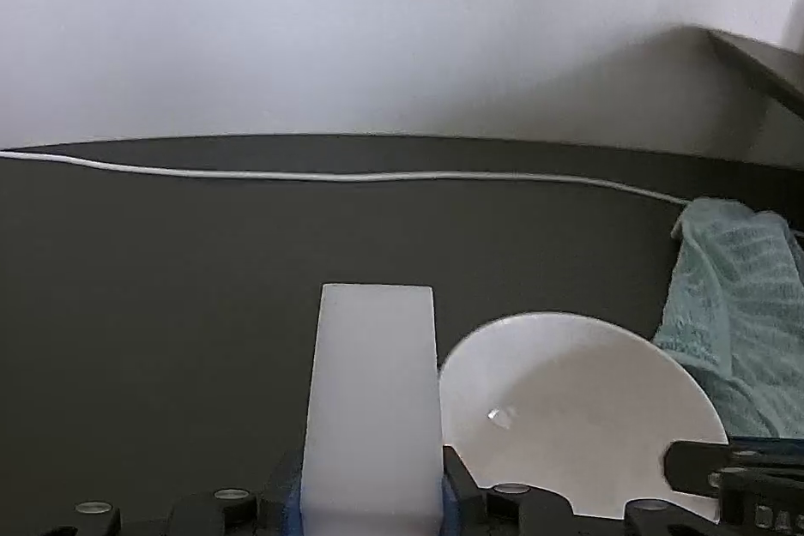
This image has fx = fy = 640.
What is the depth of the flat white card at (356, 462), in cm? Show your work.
True size ≈ 2.7 cm
Endpoints: (303, 462), (442, 462)
Size in the image = 442 - 303 = 139 px
Depth = focal length × true size / size in the image = 640 × 2.7 / 139 = 12.4 cm
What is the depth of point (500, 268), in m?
0.37
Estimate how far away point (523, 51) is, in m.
0.47
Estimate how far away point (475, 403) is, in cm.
21.0
